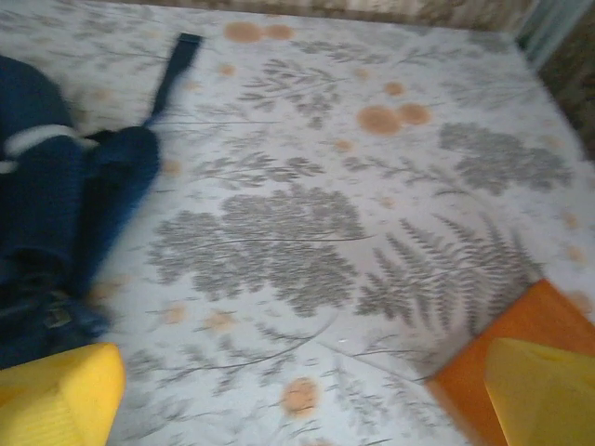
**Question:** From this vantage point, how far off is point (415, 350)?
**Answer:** Close to 0.236 m.

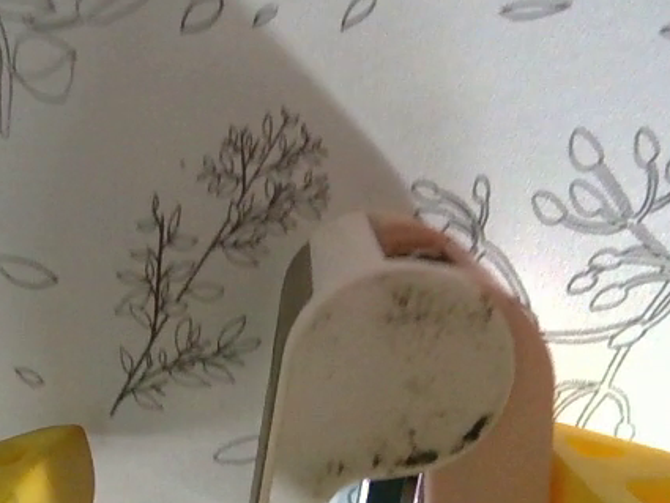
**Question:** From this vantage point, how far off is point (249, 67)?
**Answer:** Close to 0.084 m.

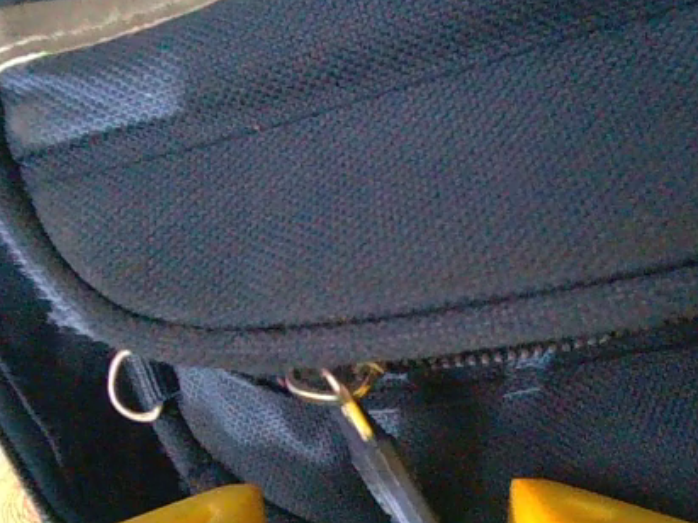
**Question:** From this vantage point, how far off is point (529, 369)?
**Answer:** Close to 0.087 m.

